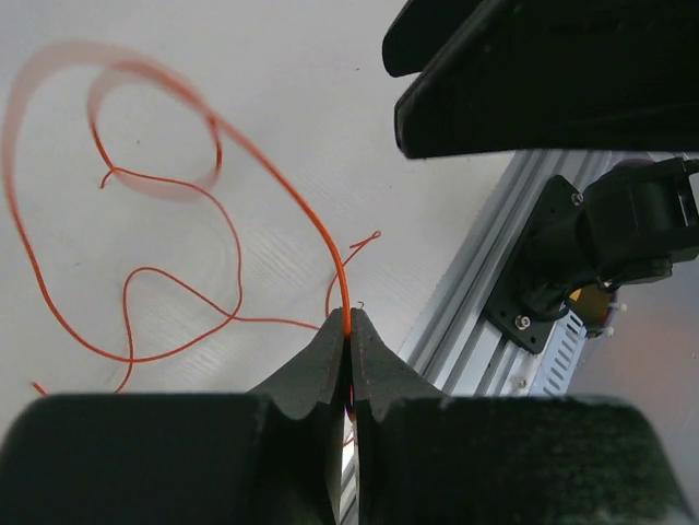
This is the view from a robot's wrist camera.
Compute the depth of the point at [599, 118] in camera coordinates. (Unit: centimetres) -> 9.0
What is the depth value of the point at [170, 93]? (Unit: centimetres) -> 33.5
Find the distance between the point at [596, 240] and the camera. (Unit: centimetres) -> 33.8
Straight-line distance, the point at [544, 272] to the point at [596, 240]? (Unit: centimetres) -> 7.7
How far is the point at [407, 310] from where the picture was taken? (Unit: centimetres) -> 37.1
